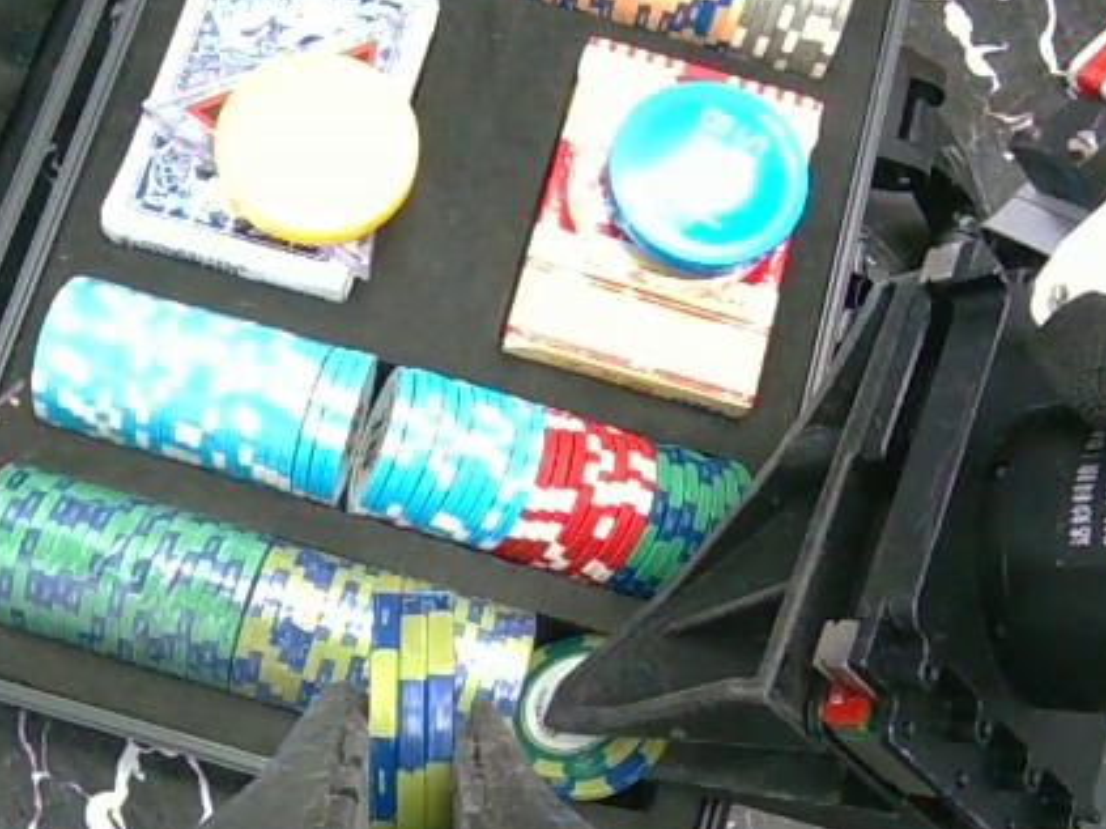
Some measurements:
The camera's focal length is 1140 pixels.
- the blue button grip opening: 4.9 centimeters
